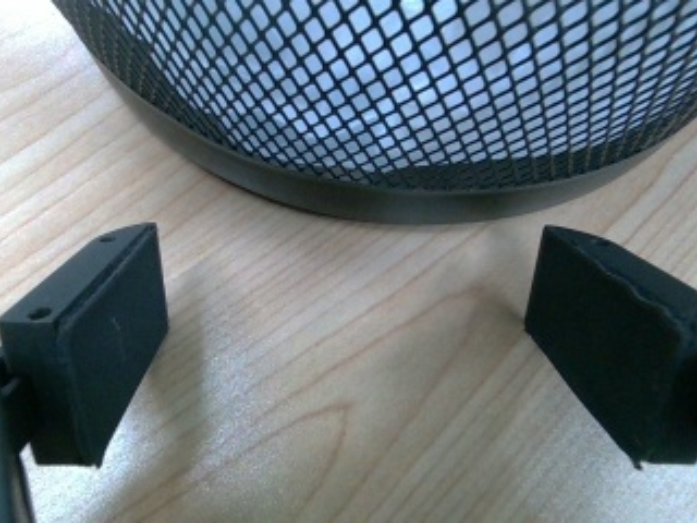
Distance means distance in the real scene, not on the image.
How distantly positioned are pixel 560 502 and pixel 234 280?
7.7cm

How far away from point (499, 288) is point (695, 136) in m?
0.073

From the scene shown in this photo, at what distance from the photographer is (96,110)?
11.9 cm

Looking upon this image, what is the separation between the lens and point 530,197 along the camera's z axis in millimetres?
104

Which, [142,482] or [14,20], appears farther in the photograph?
[14,20]

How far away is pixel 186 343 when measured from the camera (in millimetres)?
96

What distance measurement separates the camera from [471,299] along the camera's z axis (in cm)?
10.5

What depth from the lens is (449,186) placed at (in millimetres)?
99

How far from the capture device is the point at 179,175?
0.113m

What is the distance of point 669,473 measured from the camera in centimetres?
9.3

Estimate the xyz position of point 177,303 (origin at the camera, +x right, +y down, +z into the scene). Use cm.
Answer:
(-3.7, 0.9, 9.9)

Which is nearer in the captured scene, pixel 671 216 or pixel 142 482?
pixel 142 482

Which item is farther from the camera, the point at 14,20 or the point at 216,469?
the point at 14,20

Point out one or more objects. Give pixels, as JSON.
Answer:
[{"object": "mesh wall", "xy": [423, 90]}]

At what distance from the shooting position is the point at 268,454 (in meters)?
0.089

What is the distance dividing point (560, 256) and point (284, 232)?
57 millimetres

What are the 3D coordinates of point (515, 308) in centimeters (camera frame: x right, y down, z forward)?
(3.6, 1.0, 10.5)

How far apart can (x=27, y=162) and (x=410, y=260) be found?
96 mm
